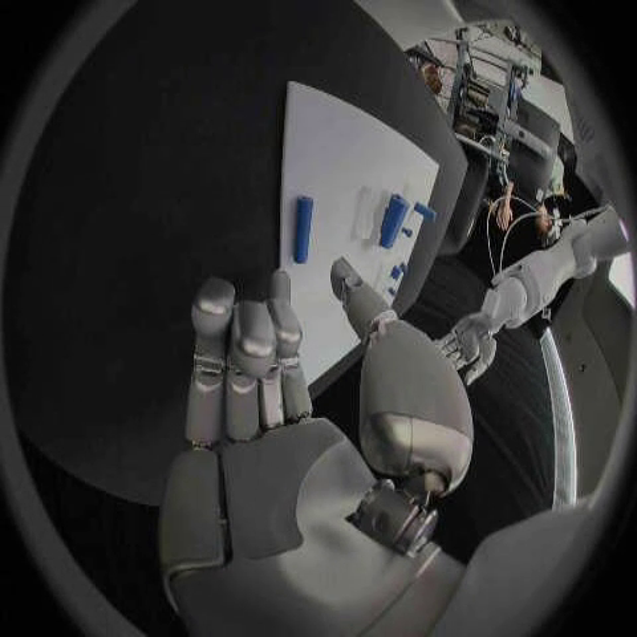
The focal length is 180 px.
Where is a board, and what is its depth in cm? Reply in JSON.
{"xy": [332, 147], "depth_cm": 13.6}
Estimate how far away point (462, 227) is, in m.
0.995
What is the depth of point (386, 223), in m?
0.218
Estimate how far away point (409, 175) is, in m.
0.233
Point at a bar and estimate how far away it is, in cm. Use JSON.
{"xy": [301, 227], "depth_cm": 14.6}
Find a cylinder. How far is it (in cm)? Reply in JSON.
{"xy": [394, 219], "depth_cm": 21.0}
